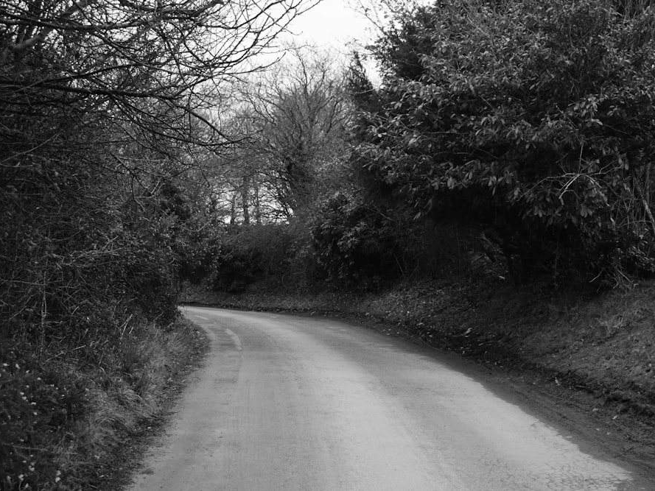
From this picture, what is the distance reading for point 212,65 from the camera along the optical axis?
19.9 ft

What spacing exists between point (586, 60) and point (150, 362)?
867 centimetres

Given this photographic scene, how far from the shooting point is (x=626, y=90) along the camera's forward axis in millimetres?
10921

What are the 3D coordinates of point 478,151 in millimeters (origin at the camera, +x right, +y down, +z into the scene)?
(2867, -1791, 12627)

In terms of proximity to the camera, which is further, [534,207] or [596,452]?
[534,207]

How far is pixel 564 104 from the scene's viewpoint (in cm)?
1163

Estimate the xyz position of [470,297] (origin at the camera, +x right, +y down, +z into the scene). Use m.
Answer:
(4.01, 1.45, 18.67)

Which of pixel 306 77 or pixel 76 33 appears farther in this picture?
pixel 306 77

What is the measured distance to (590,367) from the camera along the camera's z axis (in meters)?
10.3

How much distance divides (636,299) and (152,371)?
8.48 meters

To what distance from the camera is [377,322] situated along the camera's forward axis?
2193cm

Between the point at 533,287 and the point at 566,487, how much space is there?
10124 millimetres

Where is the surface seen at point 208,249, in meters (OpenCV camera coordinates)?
(-3.49, 0.13, 19.40)

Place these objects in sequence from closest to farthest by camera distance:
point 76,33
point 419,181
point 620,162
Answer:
1. point 76,33
2. point 620,162
3. point 419,181

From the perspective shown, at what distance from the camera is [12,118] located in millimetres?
6173

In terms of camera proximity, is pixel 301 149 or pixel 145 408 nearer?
pixel 145 408

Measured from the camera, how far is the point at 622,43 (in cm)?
1192

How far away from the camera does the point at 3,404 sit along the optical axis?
16.4 feet

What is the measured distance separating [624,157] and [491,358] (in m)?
4.53

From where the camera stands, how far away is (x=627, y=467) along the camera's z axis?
6514mm

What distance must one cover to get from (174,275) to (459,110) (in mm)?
7601

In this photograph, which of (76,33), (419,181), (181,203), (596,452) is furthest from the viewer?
(181,203)

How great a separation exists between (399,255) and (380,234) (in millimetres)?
1633
